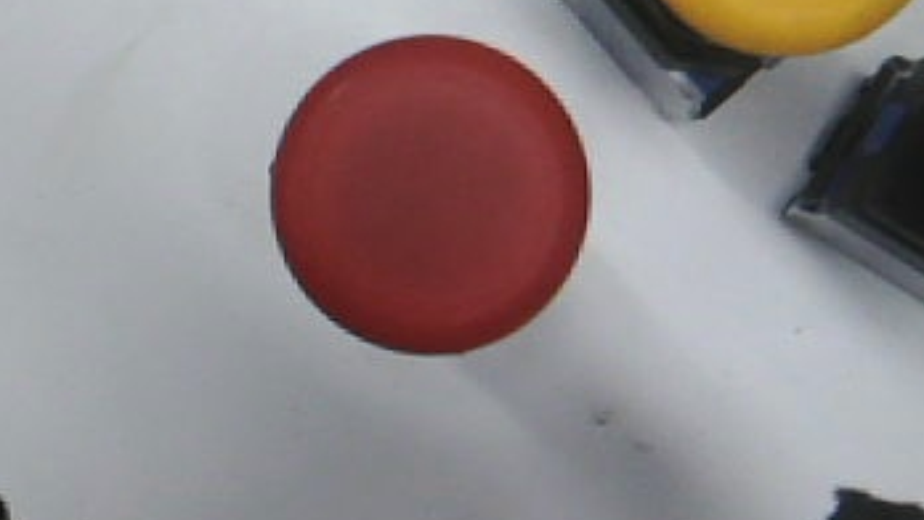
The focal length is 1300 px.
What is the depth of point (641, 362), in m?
0.229
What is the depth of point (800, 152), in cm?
22.9
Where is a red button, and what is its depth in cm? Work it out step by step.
Pixel: (428, 173)
Edges: (274, 195), (588, 195)
Size in pixels = 588 - 274 = 314 px
Actual size ≈ 3.7 cm
Distance = focal length · actual size / size in pixels = 1300 · 3.7 / 314 = 15.3 cm
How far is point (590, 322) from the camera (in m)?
0.229
